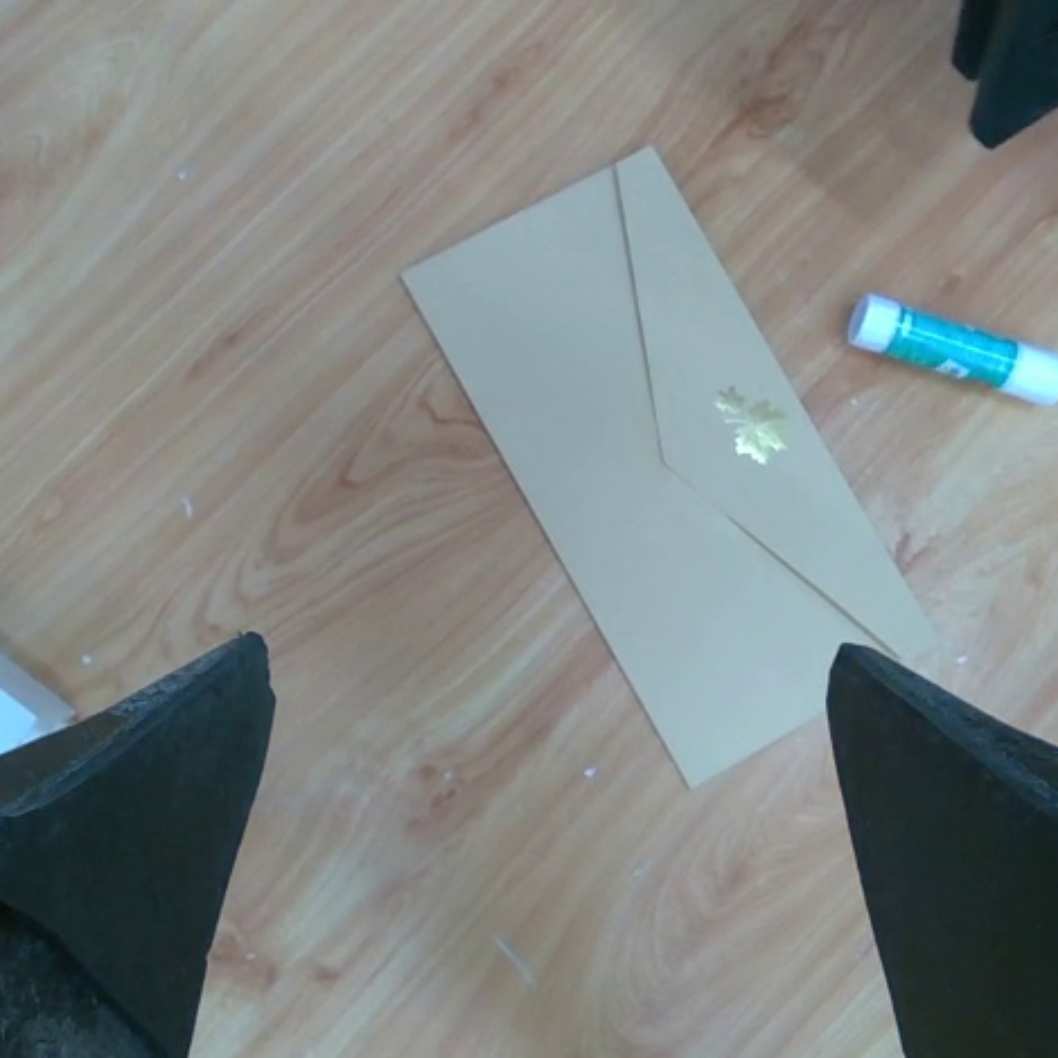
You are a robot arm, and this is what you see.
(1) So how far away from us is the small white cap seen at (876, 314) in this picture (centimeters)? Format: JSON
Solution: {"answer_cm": 36.1}
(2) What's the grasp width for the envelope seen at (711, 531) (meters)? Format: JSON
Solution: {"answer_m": 0.109}
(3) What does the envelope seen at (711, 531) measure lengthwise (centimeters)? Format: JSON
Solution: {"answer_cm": 21.9}
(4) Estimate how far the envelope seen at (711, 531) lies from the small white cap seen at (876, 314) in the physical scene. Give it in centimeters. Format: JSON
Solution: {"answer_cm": 10.1}
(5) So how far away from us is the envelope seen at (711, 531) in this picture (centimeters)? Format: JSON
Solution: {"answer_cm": 36.5}
